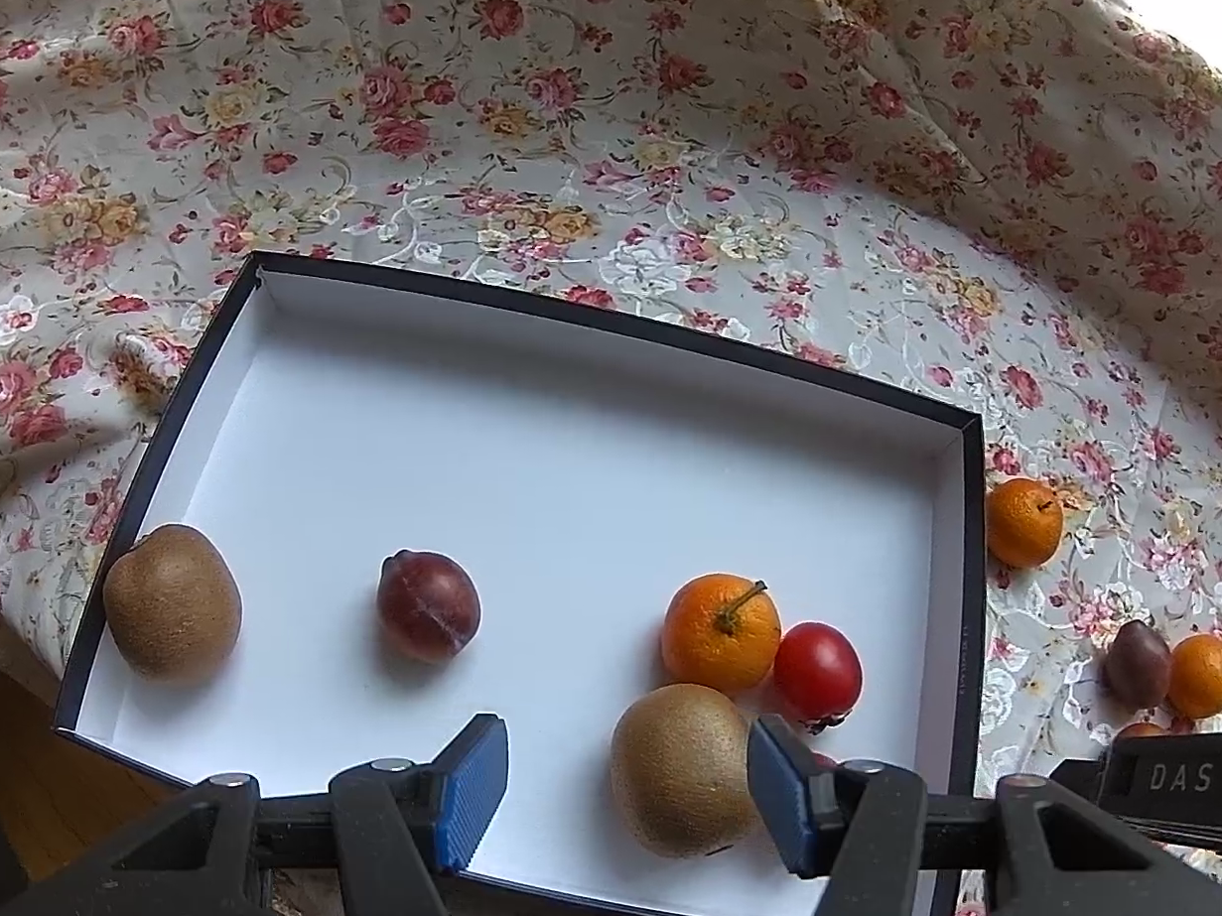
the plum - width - 0.037 m
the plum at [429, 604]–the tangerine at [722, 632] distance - 0.100 m
